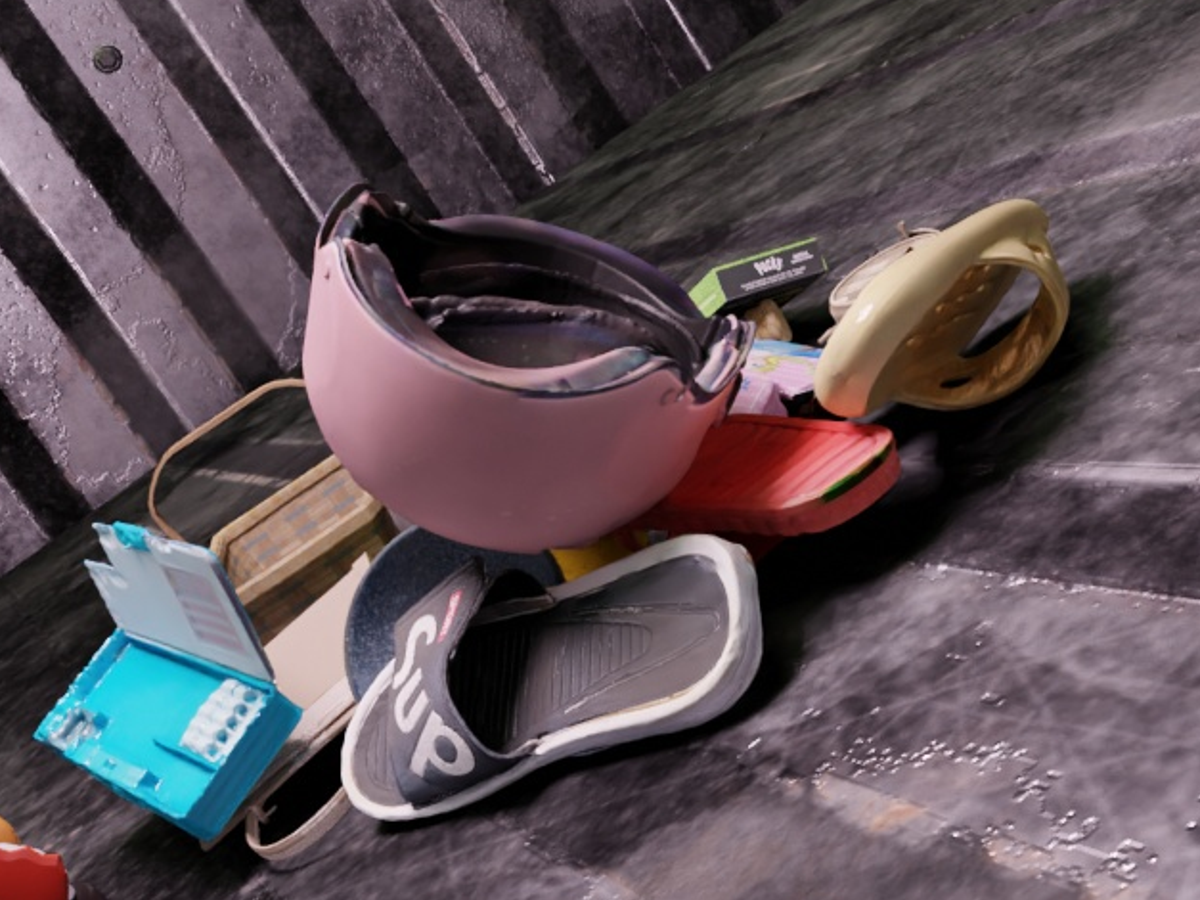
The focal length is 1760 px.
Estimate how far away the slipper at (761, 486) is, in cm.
93.2
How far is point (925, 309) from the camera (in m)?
0.88
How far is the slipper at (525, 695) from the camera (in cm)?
85.4
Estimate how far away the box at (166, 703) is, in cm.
106.1
